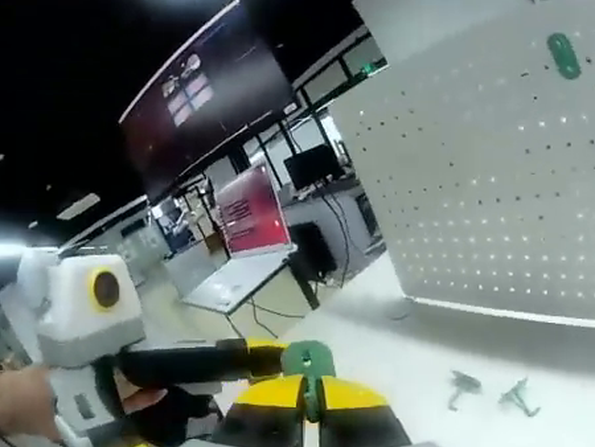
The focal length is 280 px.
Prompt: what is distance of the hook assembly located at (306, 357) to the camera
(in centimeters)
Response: 12.8 centimeters.

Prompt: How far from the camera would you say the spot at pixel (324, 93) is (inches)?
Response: 164.3 inches.

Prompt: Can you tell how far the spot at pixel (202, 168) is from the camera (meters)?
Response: 0.757 meters.

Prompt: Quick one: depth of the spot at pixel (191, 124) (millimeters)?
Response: 689 millimeters.

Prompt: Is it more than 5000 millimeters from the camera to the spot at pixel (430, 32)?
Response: No.

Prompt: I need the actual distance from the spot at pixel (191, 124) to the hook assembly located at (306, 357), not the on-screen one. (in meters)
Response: 0.717 meters.

